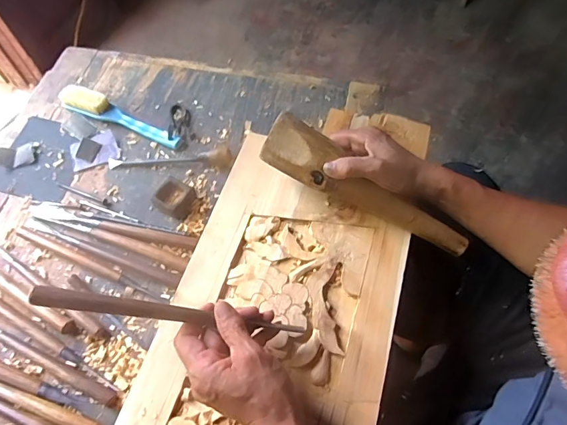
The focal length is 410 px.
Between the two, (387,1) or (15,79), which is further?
(387,1)

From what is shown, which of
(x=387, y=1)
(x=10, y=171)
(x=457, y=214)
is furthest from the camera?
(x=387, y=1)

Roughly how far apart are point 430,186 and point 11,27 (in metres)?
1.339

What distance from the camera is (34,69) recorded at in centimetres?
136.5

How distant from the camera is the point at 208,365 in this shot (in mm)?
378

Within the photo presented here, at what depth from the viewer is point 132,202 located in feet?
2.041

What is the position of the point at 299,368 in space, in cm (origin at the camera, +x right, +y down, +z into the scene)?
(1.8, 17.2, 45.5)

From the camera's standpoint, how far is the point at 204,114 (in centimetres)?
70.6

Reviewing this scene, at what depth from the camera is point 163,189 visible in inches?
23.85

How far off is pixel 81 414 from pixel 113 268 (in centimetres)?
17.7

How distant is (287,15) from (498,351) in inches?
57.96

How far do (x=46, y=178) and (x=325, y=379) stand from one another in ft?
1.680

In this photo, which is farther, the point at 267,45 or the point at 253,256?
the point at 267,45

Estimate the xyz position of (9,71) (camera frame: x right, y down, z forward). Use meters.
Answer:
(-0.903, -0.467, 1.380)

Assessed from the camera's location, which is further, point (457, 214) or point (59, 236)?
point (59, 236)

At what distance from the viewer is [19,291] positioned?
1.813 feet

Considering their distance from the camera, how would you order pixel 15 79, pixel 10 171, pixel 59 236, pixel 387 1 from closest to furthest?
pixel 59 236, pixel 10 171, pixel 15 79, pixel 387 1

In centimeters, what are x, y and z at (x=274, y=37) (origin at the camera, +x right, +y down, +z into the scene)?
(-3.2, -63.9, 151.0)

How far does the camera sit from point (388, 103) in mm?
1366

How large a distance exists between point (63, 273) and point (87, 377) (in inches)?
5.88

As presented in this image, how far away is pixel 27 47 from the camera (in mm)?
1298

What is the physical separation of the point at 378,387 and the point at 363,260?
146 millimetres

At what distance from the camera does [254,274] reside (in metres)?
0.505
